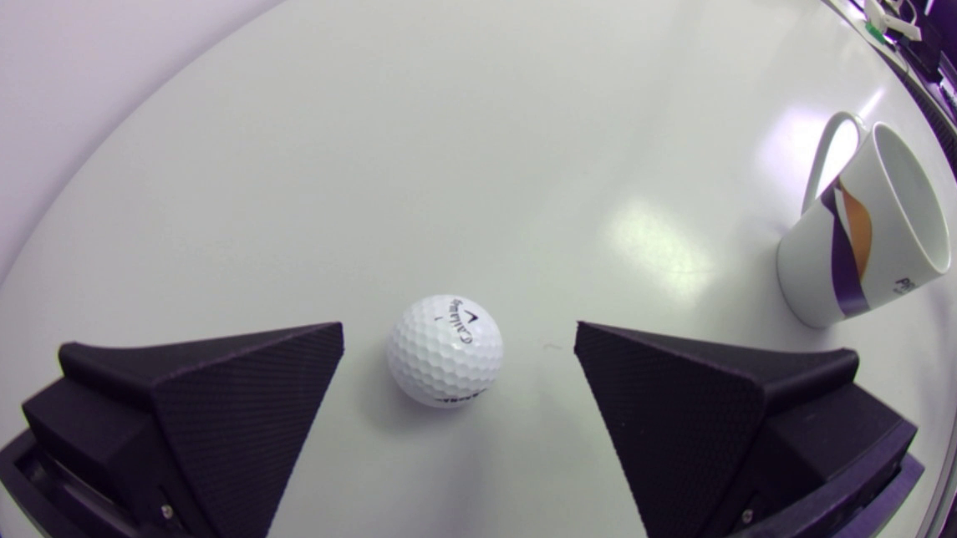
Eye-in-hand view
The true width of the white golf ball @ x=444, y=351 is 0.040 meters.
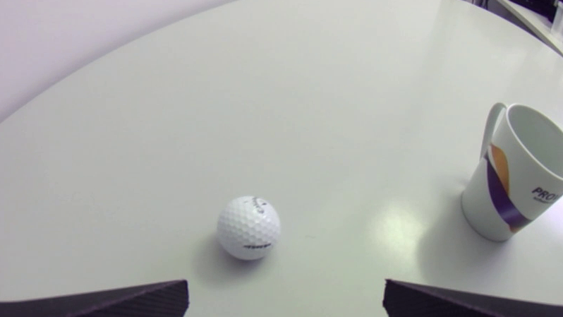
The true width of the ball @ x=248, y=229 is 0.042 meters.
